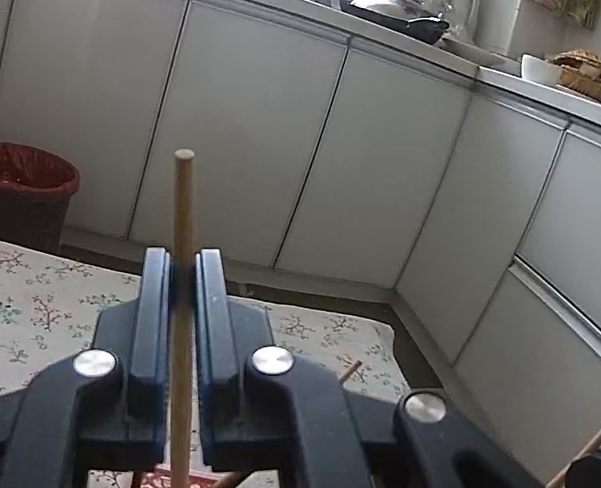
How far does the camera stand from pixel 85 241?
117.5 cm

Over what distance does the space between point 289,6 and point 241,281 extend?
2.366ft

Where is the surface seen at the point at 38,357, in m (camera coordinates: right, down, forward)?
(-0.264, 0.131, 0.462)

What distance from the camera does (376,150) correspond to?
1.27m

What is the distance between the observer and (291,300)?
55.11 inches

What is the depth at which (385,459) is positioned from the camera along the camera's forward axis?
77 mm

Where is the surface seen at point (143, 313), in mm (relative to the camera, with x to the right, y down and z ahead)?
(-30, 14, 94)

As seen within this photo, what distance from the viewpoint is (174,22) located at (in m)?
0.98

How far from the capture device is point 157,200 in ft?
3.85

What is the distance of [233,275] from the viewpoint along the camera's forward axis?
1.34 meters

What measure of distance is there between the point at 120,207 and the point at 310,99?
0.53 m

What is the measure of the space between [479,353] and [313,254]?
531 mm

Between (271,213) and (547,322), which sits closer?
(547,322)

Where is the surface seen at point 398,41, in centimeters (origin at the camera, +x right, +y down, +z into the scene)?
(26.0, -48.0, 114.3)

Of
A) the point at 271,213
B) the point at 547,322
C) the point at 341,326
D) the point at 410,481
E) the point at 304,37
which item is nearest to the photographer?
the point at 410,481

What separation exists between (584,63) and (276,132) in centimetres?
95.8

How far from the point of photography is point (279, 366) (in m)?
0.08

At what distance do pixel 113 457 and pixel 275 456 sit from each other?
1.02 inches

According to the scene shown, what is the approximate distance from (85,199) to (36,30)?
1.391ft

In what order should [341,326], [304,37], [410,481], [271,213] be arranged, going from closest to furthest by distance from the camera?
1. [410,481]
2. [341,326]
3. [304,37]
4. [271,213]

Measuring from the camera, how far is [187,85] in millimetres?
1058

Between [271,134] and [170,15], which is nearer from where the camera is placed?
[170,15]
